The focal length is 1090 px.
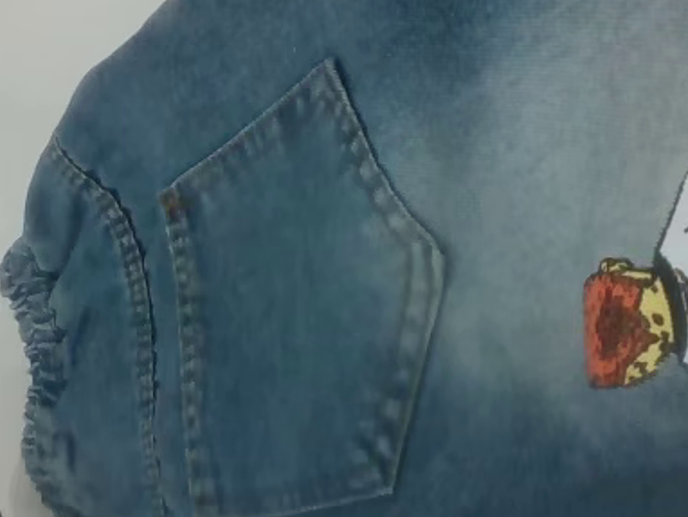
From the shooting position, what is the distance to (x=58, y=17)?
54.1 cm

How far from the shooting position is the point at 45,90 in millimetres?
559

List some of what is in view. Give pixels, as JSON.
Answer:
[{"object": "pants", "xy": [461, 233]}]

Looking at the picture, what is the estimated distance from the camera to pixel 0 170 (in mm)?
625

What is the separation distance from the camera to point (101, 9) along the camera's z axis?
49.6 centimetres

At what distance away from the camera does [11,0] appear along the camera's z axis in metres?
0.60

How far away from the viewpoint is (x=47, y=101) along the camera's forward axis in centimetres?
55.7
